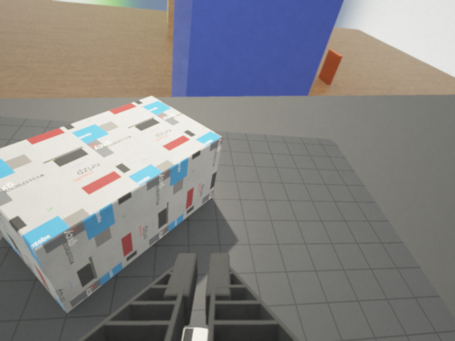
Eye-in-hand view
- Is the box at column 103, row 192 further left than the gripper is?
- yes
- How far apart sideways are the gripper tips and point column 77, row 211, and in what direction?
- 3 in left, approximately.
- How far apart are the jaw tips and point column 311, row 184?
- roughly 9 in
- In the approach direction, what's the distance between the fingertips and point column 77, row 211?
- Point column 77, row 211: 1 in.
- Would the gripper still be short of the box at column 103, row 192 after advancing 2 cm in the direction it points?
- yes
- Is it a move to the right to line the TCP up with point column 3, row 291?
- no
